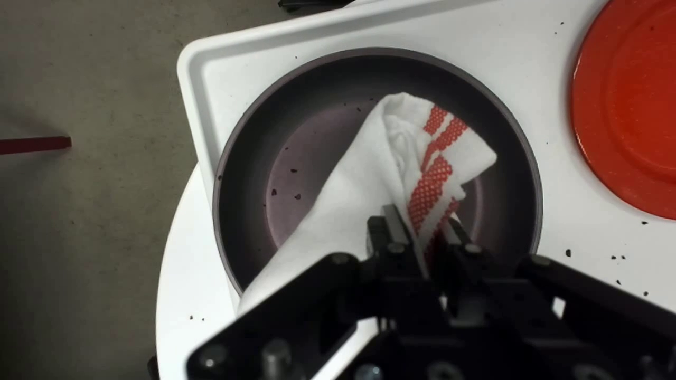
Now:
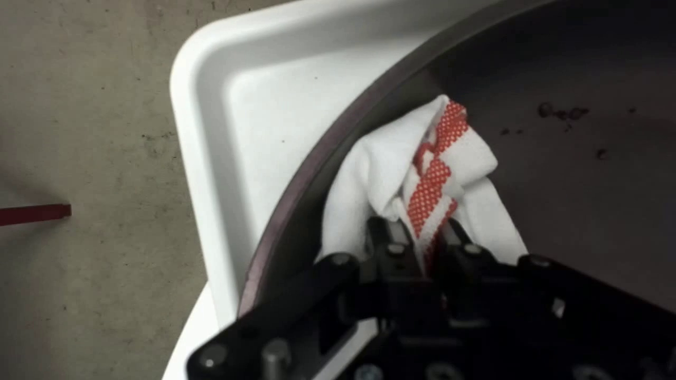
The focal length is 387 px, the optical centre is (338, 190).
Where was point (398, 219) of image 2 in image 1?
moved
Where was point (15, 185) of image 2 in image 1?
[19, 119]
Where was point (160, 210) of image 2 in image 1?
[148, 142]
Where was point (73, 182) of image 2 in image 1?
[70, 118]
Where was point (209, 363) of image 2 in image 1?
on the gripper
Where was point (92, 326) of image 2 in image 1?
[97, 237]
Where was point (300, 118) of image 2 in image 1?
[238, 87]
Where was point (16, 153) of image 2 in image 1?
[16, 91]
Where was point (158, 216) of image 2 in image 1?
[147, 148]
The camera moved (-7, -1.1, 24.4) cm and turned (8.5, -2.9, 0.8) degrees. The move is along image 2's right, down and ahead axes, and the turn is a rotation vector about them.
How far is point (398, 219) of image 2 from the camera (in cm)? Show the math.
Same point in image 1: it moved, so can't triangulate
Depth ≈ 15.3 cm
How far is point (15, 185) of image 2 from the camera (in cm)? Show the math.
Same point in image 1: (19, 119)
Lens distortion: small
With the camera's turn undone = (19, 119) rotated by (-8.5, 2.9, -0.8) degrees = (54, 183)
Shift in x = 54 − 15 = 39 px
Pixels from centre = 54 − 338 = -284 px
Depth = (focal length × move right − pixels from centre × move ahead) ÷ shift = (387 × (-7) − (-284) × 24.4) ÷ 39 = (-2709 − (-6929.6)) ÷ 39 = 4220.6 ÷ 39 = 108.2 cm
